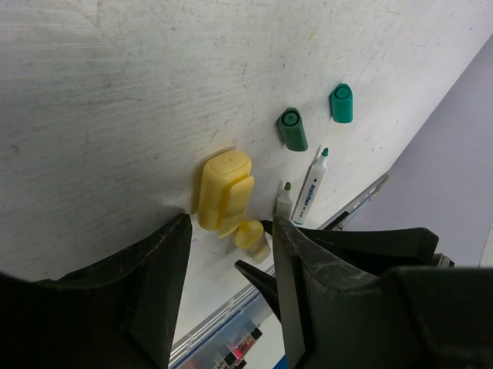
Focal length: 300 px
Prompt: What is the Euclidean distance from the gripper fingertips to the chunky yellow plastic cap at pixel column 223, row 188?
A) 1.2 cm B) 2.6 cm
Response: B

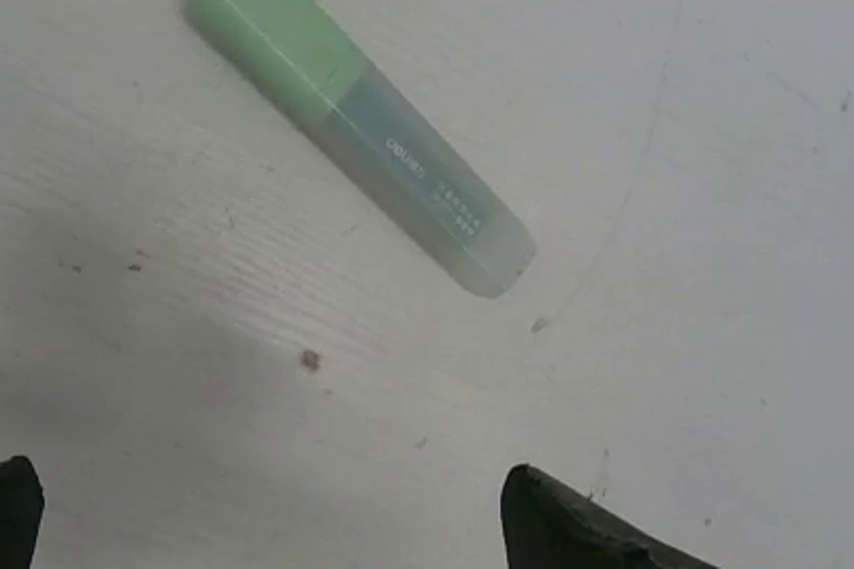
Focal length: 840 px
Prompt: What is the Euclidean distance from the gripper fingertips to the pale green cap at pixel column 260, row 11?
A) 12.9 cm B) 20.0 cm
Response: A

